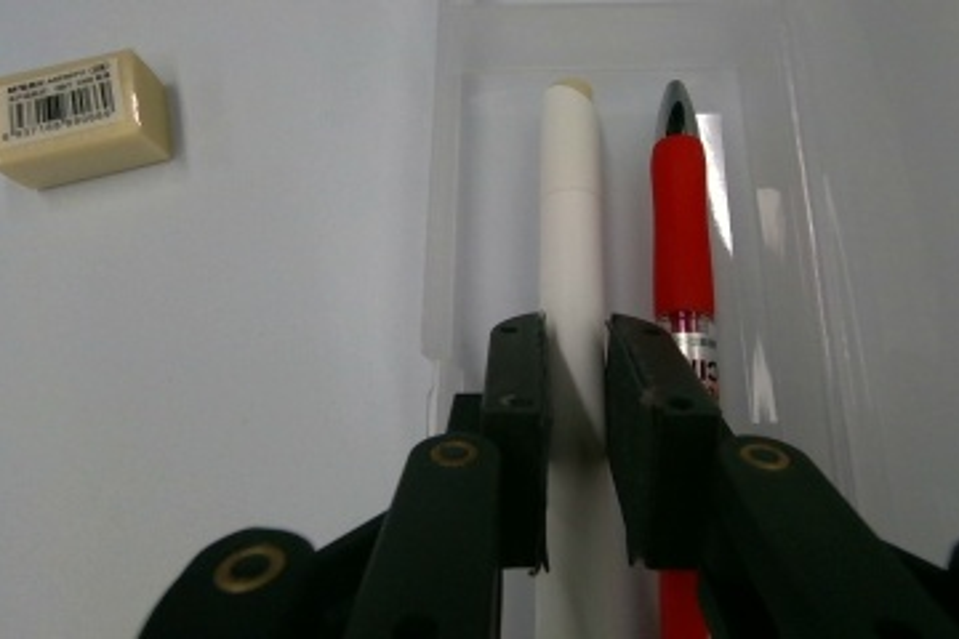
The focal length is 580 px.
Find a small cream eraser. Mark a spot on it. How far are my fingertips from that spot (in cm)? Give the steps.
Where the fingertips would meet: at (561, 353), depth ≈ 11.2 cm
Small cream eraser: at (78, 126), depth ≈ 12.5 cm
Forward = object depth − fingertip depth = 12.5 − 11.2 = 1.3 cm
Right of the fingertips ≈ -10.4 cm
Down from the fingertips ≈ -4.8 cm
Total distance = √(forward² + right² + down²) = √(1.3² + (-10.4)² + (-4.8)²) = 11.5 cm
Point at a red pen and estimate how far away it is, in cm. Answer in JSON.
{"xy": [683, 259], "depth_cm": 11.5}
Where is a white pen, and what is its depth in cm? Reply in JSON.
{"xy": [584, 611], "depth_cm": 8.2}
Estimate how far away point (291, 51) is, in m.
0.143
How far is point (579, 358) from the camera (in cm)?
9.2
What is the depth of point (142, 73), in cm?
13.1
